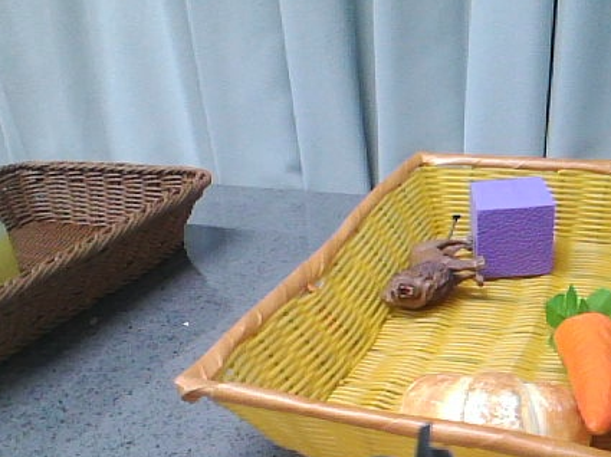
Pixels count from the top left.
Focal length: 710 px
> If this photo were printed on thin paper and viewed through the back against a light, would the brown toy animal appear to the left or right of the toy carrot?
right
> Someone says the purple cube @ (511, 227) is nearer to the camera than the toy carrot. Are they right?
no
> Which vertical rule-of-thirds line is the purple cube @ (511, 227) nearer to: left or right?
right
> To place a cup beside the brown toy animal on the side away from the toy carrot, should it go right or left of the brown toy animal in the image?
left
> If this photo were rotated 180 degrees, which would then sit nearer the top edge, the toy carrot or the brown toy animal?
the toy carrot
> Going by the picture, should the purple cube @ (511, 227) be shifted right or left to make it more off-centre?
right
